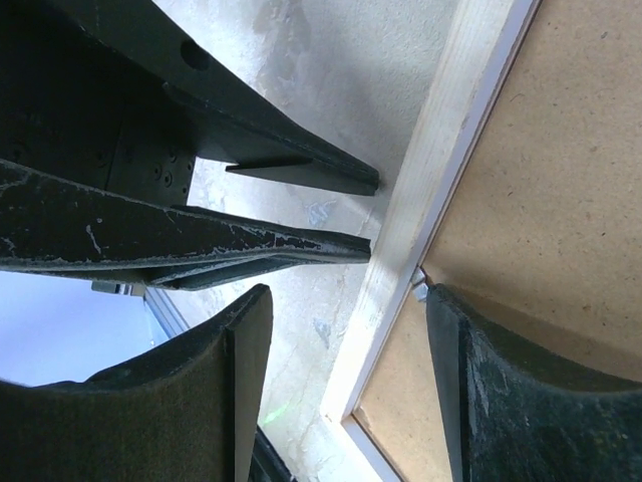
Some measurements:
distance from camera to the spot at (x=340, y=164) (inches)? about 6 inches
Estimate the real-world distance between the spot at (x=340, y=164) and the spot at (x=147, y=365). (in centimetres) about 10 centimetres
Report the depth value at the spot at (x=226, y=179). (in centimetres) about 30 centimetres
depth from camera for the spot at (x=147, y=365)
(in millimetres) about 82 millimetres
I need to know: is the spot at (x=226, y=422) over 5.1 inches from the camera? no
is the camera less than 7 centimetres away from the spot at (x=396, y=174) no
